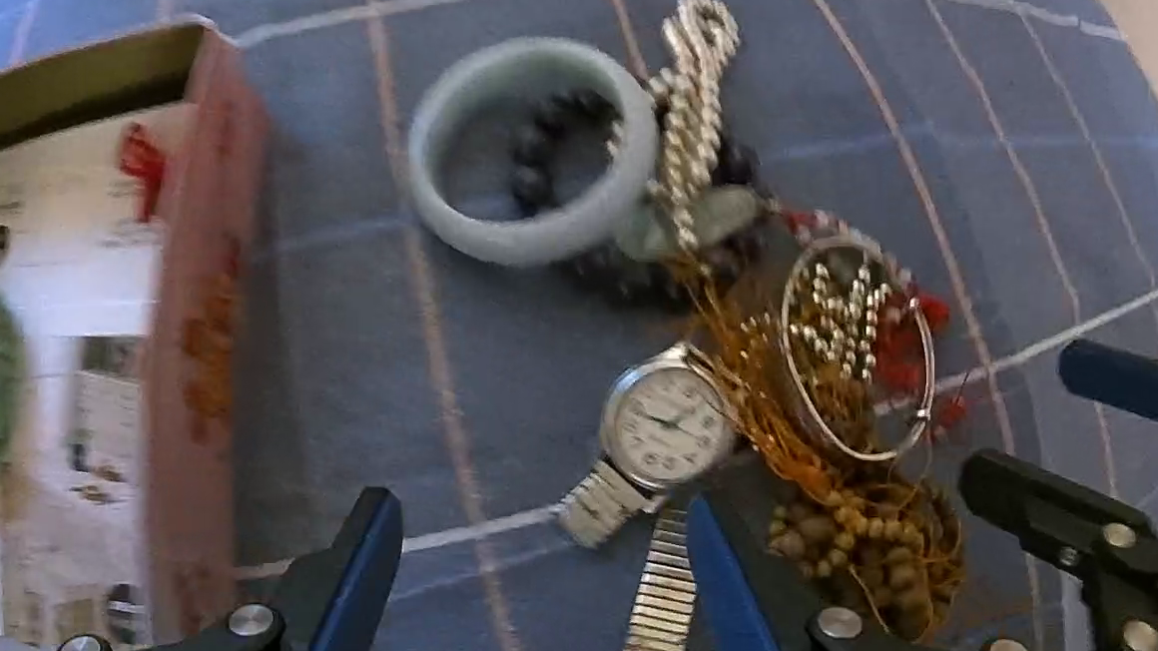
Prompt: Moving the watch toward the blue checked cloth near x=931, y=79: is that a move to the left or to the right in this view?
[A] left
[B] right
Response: B

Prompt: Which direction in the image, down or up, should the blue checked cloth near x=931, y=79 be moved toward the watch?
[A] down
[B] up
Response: A

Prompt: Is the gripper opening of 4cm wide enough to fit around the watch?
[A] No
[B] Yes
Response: B

